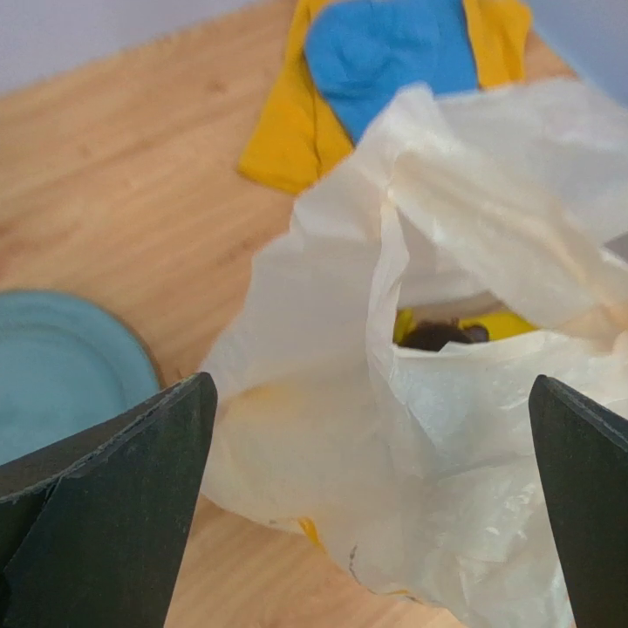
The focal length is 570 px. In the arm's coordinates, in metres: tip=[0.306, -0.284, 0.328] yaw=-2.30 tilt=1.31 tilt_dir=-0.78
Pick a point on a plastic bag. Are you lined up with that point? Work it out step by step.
Plastic bag: at (516, 197)
Going straight down, the gripper lands at: (293, 516)
Error right in the picture ≈ 0.049 m
Error up in the picture ≈ 0.073 m
Picture right, in the arm's axes = (cos(yaw), sin(yaw)) = (cos(-2.30), sin(-2.30)) = (-0.666, -0.746)
Picture up, in the arm's axes = (-sin(yaw), cos(yaw)) = (0.746, -0.666)
Move = error right × picture right + error up × picture up = 0.049 × (-0.666, -0.746) + 0.073 × (0.746, -0.666) = (0.022, -0.085) m
New position = tip + move = (0.306, -0.284) + (0.022, -0.085) = (0.328, -0.369) m
Distance to move = √(0.022² + (-0.085)²) = 0.088 m
Lined up (within 0.02 m)? 0.088 ≥ 0.02, so no
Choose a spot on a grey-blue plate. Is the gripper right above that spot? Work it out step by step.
Grey-blue plate: at (16, 367)
Going straight down, the gripper lands at: (293, 516)
Error right in the picture ≈ -0.221 m
Error up in the picture ≈ 0.099 m
Picture right, in the arm's axes = (cos(yaw), sin(yaw)) = (cos(-2.30), sin(-2.30)) = (-0.666, -0.746)
Picture up, in the arm's axes = (-sin(yaw), cos(yaw)) = (0.746, -0.666)
Move = error right × picture right + error up × picture up = -0.221 × (-0.666, -0.746) + 0.099 × (0.746, -0.666) = (0.221, 0.099) m
New position = tip + move = (0.306, -0.284) + (0.221, 0.099) = (0.527, -0.185) m
Distance to move = √(0.221² + 0.099²) = 0.242 m
Lined up (within 0.02 m)? 0.242 ≥ 0.02, so no
